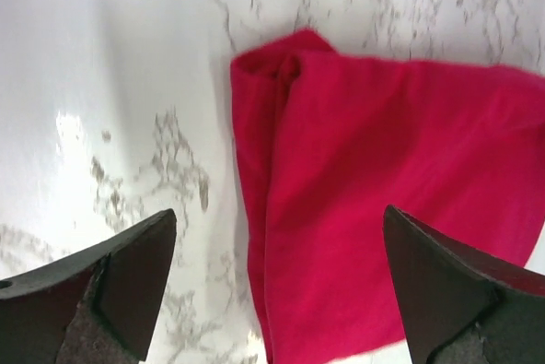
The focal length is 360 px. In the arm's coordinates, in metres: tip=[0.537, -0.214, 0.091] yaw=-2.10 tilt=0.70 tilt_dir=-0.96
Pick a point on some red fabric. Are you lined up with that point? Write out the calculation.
Red fabric: at (345, 137)
Spot straight below the gripper: (244, 179)
Error right in the image ≈ 0.050 m
Error up in the image ≈ 0.025 m
Image right, in the arm's axes = (cos(yaw), sin(yaw)) = (cos(-2.10), sin(-2.10)) = (-0.505, -0.863)
Image up, in the arm's axes = (-sin(yaw), cos(yaw)) = (0.863, -0.505)
Move = error right * image right + error up * image up = 0.050 * (-0.505, -0.863) + 0.025 * (0.863, -0.505) = (-0.004, -0.056) m
Target = tip + move = (0.537, -0.214) + (-0.004, -0.056) = (0.533, -0.270) m
Distance to move = sqrt((-0.004)^2 + (-0.056)^2) = 0.056 m
Lined up (within 0.02 m)? 0.056 >= 0.02, so no
